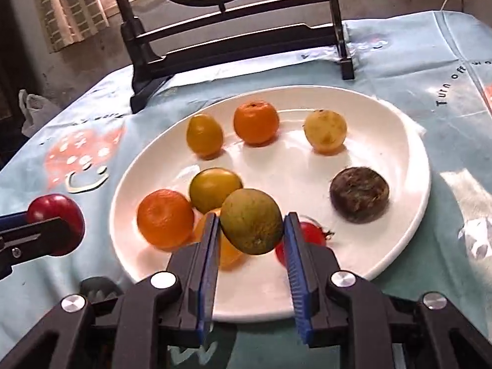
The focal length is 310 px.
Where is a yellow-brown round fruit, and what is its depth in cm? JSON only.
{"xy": [251, 218], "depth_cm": 11.3}
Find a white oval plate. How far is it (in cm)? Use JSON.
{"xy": [383, 140], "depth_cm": 24.9}
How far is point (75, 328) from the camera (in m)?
0.053
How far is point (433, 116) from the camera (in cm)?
26.1
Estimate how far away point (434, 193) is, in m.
0.188
